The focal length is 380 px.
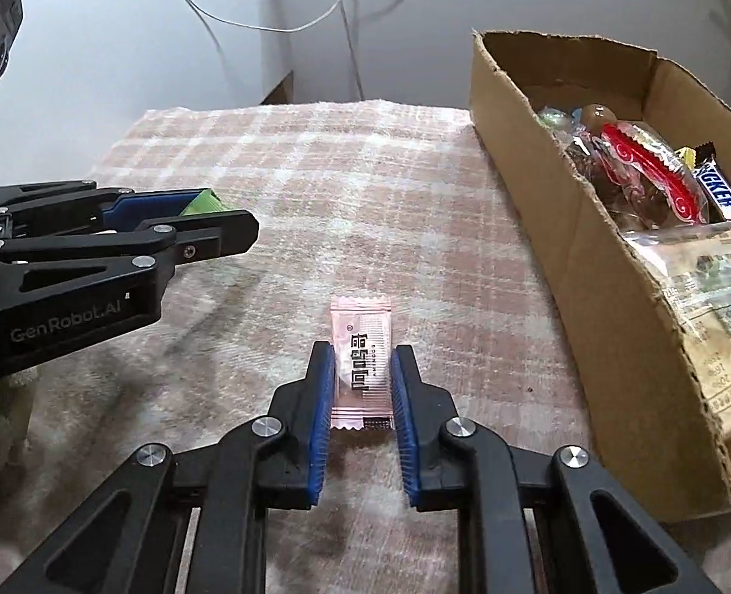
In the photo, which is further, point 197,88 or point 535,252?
point 197,88

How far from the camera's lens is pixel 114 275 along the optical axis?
0.083 metres

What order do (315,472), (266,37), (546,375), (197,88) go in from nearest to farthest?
(315,472) → (546,375) → (197,88) → (266,37)

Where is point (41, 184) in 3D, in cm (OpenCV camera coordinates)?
(-15.7, -5.0, 12.5)

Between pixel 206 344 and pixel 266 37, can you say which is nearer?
pixel 206 344

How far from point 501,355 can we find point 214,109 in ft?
1.622

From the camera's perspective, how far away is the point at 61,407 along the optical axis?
0.136 metres

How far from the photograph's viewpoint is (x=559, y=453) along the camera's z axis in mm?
70

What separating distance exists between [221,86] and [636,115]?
1.667 feet

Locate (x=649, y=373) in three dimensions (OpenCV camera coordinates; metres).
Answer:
(0.076, 0.023, 0.079)

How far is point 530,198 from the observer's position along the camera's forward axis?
153 millimetres

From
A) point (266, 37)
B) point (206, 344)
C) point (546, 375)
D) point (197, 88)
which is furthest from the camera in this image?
point (266, 37)

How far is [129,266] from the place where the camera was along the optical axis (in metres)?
0.089

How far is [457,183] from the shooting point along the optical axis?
0.647ft

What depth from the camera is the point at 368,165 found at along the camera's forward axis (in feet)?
0.696

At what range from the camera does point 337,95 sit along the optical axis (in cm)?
66.2

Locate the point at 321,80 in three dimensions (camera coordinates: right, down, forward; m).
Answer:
(-0.085, -0.416, 0.641)

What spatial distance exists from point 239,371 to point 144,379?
0.048 metres

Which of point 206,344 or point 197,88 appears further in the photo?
point 197,88

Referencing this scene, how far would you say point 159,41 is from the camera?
0.309m

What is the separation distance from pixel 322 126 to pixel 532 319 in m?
0.189

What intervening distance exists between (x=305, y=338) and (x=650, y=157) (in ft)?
0.534
